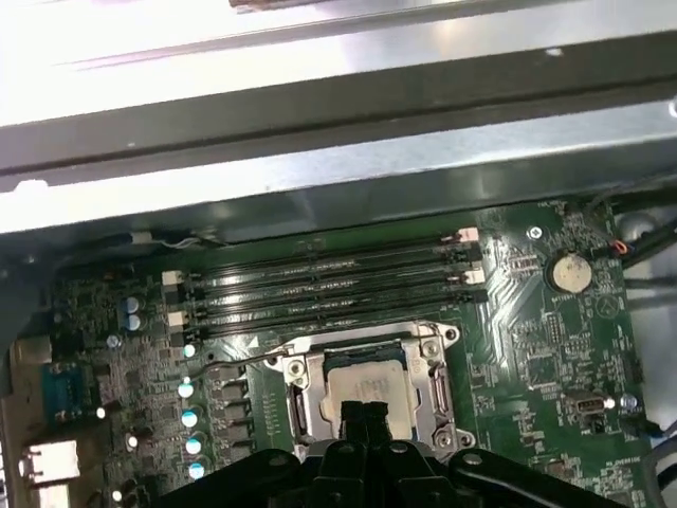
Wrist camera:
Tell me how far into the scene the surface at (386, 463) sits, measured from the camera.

Estimated at 11.0 centimeters.

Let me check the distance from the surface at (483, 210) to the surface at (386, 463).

Looks like 15.1 centimeters.

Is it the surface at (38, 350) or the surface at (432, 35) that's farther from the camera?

The surface at (432, 35), I'd say.

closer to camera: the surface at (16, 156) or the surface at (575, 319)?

The closer one is the surface at (16, 156).

